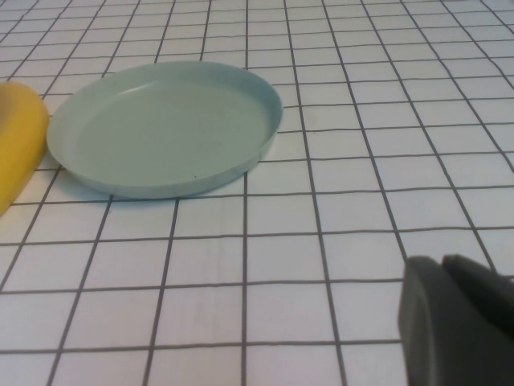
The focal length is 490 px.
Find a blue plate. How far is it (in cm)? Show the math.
Location: (160, 129)
Opposite edges: (46, 136), (279, 124)
Size in pixels = √((279 - 46)² + (136 - 124)²) = 233 px
Physical size ≈ 19.1 cm
Distance = focal length × physical size / size in pixels = 490 × 19.1 / 233 = 40.2 cm
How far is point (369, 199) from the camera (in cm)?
35.2
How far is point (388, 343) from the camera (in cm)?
26.3
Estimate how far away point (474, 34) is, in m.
0.56
